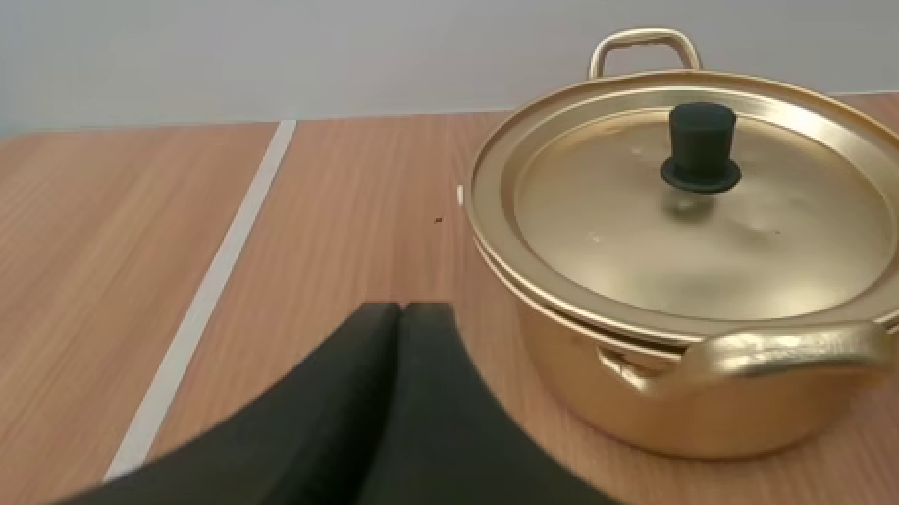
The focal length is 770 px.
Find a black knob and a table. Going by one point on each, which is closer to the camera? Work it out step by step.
Black knob: pixel (699, 148), depth ≈ 26.3 cm
Table: pixel (44, 266), depth ≈ 37.8 cm
Comparison: 26.3 < 37.8
Closer to the camera: black knob
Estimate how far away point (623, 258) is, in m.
0.247
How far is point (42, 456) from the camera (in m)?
0.277
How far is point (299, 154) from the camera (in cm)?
46.2
